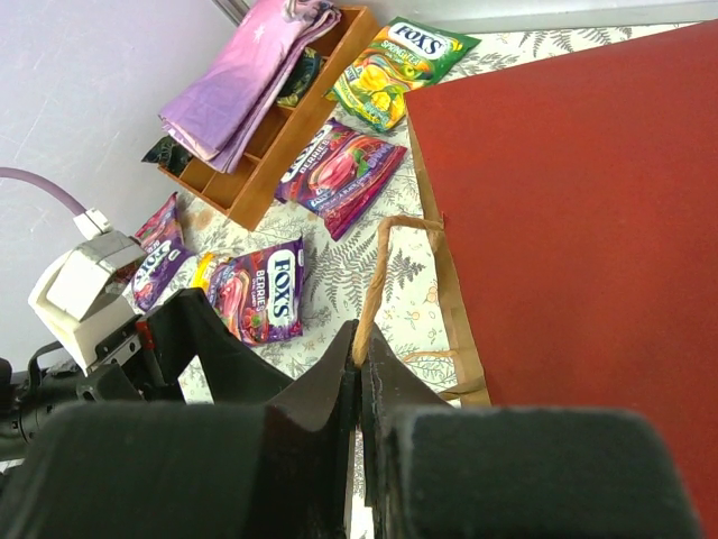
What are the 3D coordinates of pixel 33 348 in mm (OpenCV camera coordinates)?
(-552, 124, 726)

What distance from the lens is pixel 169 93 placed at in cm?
75.7

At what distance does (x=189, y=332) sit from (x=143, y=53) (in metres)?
0.605

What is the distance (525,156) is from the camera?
202 millimetres

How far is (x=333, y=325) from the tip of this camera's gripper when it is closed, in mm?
338

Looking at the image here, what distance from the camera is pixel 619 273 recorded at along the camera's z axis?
0.161 meters

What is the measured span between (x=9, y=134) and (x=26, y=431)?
55.3cm

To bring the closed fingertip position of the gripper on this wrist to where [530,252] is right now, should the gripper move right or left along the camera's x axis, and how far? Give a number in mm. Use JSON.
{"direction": "right", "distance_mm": 66}

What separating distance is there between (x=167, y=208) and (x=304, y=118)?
11.77 inches

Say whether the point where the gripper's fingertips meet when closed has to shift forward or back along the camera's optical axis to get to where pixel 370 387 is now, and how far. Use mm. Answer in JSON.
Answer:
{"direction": "back", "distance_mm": 61}

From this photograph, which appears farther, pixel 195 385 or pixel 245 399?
pixel 195 385

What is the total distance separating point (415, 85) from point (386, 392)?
512 mm

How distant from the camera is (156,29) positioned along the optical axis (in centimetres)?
71.2

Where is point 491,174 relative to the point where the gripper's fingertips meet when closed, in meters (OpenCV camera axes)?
(0.059, -0.064, 0.048)

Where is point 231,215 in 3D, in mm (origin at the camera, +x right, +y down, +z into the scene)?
(-175, -80, 586)

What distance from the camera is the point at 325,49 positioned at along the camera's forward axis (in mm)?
629

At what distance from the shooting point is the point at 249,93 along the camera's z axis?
598 millimetres

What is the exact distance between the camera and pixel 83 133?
2.241 feet

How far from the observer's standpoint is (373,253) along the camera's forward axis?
1.614 ft

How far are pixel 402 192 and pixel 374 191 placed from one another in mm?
32

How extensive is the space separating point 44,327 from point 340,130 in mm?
598

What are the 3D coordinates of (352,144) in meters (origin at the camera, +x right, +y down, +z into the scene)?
(-0.012, -0.157, 0.528)

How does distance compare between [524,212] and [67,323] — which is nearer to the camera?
[524,212]

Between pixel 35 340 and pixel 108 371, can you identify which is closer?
pixel 108 371

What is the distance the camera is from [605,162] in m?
0.194

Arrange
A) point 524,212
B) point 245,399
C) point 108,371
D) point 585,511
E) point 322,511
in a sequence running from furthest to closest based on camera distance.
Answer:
point 245,399, point 108,371, point 524,212, point 322,511, point 585,511

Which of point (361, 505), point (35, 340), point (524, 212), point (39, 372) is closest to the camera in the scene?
point (361, 505)
